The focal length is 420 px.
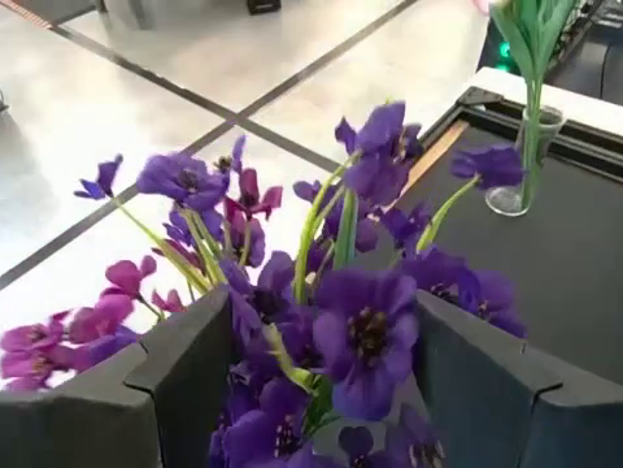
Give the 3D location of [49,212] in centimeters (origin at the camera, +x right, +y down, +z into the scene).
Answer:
(-123.6, -10.1, 189.9)

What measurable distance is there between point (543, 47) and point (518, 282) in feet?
0.878

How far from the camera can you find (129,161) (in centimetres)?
212.5

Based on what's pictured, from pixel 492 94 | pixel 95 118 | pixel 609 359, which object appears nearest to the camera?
pixel 609 359

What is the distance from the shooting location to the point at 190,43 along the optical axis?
2.978 m

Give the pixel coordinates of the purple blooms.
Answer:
(360,299)

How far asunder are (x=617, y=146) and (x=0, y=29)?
14.117 ft

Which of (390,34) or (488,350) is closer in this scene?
(488,350)

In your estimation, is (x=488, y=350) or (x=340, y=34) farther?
(x=340, y=34)

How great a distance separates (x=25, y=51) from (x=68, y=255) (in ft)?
7.350

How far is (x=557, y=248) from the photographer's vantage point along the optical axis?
0.561 metres

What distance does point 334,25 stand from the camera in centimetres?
303.3

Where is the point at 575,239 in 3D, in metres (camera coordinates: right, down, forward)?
(0.344, 0.008, 0.569)

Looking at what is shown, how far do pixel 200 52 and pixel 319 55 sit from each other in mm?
839

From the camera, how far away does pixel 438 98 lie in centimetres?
237.3

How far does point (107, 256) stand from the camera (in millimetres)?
1721

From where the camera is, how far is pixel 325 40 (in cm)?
288.0

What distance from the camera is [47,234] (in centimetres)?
181.3
